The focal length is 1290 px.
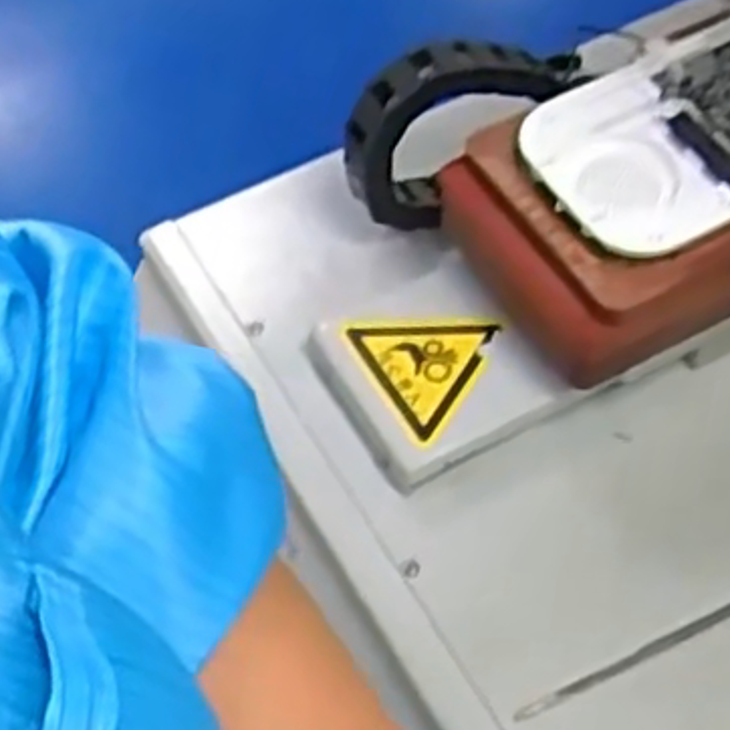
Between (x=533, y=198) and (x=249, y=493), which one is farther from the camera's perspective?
(x=533, y=198)

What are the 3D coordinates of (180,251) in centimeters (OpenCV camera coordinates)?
(-9.8, -6.0, 68.9)

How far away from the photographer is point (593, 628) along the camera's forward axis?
532 millimetres

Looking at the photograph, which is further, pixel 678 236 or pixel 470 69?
pixel 470 69

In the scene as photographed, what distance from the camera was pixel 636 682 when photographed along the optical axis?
0.525 metres

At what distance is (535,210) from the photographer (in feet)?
1.848

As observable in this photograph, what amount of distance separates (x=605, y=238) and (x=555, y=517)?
122 millimetres

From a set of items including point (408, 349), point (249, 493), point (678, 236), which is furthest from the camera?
point (408, 349)

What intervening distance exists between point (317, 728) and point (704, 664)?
0.265 m

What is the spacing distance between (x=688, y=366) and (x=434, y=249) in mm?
145

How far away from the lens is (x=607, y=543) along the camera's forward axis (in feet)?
1.818

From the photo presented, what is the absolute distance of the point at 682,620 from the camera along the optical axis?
536 millimetres

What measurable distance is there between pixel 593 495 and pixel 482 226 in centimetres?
13.0

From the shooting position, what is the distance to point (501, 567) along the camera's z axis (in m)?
0.550

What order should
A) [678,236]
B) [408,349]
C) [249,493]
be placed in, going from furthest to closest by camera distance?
1. [408,349]
2. [678,236]
3. [249,493]

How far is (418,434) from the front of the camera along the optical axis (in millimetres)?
578

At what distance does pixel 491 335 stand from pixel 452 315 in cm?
2.0

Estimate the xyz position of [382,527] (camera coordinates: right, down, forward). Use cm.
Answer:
(0.8, 7.2, 57.3)

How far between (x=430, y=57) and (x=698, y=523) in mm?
249

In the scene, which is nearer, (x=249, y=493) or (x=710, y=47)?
(x=249, y=493)

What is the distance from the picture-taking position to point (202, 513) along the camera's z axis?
321 mm

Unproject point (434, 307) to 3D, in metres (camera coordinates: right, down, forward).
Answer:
(0.033, -0.027, 0.612)

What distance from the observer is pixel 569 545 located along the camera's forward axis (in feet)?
1.816
